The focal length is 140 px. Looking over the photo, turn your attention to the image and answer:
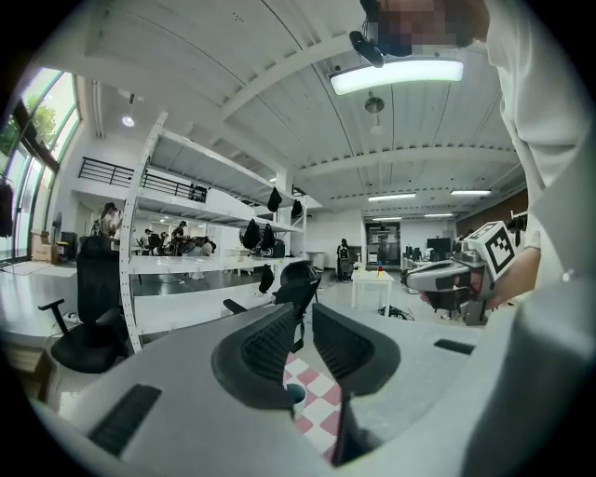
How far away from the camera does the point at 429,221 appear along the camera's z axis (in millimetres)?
4736

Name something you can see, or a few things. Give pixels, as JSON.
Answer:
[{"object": "cup", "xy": [295, 394]}]

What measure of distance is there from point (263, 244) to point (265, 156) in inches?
60.09

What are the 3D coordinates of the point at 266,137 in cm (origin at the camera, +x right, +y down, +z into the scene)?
(-51.2, -153.2, 188.9)

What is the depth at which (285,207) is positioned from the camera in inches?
88.20

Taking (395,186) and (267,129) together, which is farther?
(395,186)

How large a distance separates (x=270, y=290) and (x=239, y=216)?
34.81 inches

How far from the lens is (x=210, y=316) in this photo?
835 millimetres

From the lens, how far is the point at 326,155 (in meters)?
2.336

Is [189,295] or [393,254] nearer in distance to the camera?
[189,295]

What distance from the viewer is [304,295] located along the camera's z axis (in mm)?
992

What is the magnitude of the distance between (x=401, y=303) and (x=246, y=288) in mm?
3002

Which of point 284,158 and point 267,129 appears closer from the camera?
point 267,129

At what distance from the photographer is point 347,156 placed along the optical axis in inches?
90.90

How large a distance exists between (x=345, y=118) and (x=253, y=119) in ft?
3.991

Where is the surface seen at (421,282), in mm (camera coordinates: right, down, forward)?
(192, 74, 174)

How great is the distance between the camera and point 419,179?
265.5cm

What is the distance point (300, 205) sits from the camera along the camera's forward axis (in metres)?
1.785
